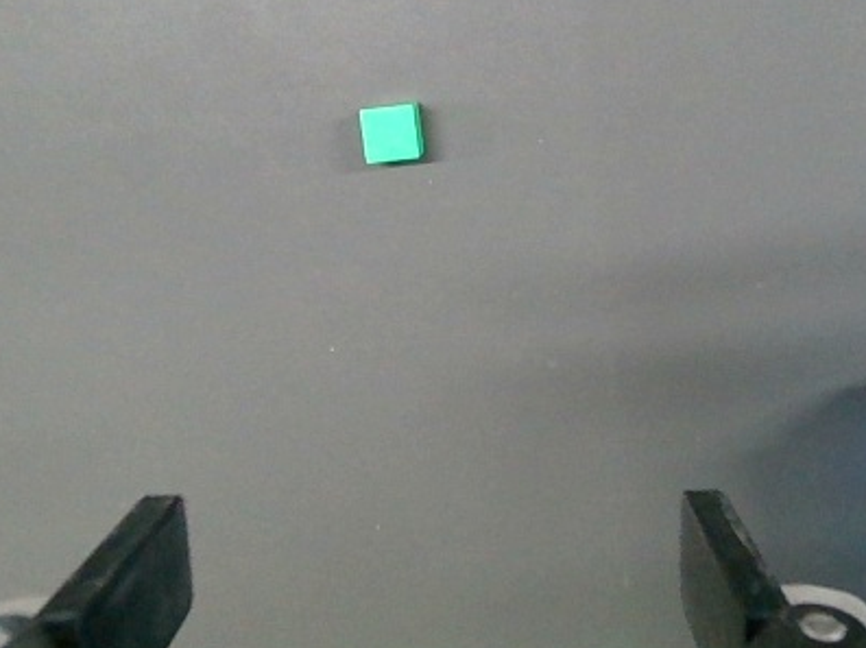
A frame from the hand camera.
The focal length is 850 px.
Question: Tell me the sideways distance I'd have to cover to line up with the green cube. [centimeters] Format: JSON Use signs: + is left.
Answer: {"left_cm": 5.4}

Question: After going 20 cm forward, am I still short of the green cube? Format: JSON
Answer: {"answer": true}

